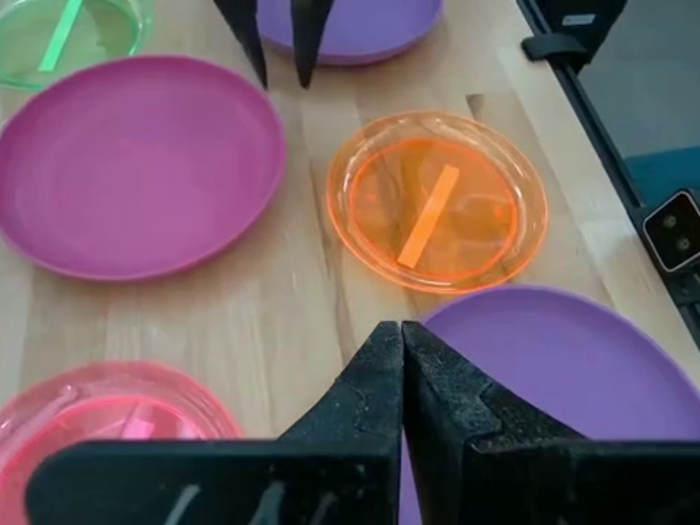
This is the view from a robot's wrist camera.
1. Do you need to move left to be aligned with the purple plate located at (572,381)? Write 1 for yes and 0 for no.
0
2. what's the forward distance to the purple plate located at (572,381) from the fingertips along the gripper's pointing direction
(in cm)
Looks like 14.8 cm.
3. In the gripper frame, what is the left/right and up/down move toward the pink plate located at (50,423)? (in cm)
The alignment correction needed for the pink plate located at (50,423) in the gripper's own frame is 17.9 cm to the left and 11.3 cm down.
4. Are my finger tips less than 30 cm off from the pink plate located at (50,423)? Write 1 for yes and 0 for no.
1
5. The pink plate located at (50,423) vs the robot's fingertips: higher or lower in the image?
The pink plate located at (50,423) is lower in the image.
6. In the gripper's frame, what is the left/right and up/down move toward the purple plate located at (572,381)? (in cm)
The gripper should go 12.0 cm to the right and 10.7 cm down.
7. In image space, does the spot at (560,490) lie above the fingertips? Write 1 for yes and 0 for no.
0.
